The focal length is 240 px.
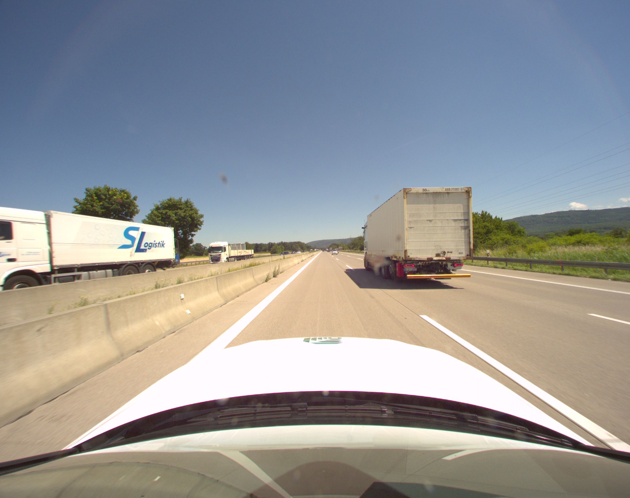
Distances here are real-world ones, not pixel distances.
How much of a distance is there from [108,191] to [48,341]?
3269 centimetres

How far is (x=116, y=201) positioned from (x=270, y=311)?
103ft

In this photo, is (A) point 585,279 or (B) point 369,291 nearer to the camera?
(B) point 369,291

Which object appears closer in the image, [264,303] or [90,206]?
[264,303]

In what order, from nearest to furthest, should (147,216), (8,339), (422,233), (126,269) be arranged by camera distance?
(8,339), (422,233), (126,269), (147,216)

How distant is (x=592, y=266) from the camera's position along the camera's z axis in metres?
11.8

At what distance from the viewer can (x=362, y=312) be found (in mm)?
5650

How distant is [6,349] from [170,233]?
1702cm

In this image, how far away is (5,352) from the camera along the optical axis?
7.58 ft

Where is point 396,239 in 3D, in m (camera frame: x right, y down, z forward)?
(3.21, -0.34, 9.83)

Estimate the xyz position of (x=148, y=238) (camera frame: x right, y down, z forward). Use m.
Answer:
(-10.94, -0.58, 15.04)

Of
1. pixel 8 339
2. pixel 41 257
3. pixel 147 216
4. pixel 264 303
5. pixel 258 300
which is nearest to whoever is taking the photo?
pixel 8 339

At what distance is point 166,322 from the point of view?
4.49 meters

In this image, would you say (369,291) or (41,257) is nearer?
(369,291)

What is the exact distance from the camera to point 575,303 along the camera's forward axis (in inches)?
244

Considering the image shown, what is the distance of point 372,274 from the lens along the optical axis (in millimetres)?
14292

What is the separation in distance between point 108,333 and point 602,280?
1689 cm

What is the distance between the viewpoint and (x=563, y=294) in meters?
7.33

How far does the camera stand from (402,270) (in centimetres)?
919

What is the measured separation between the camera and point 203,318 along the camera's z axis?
209 inches

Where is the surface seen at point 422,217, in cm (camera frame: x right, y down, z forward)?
(342, -99, 785)

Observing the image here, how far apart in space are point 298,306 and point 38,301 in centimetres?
515

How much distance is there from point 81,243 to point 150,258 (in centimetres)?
435
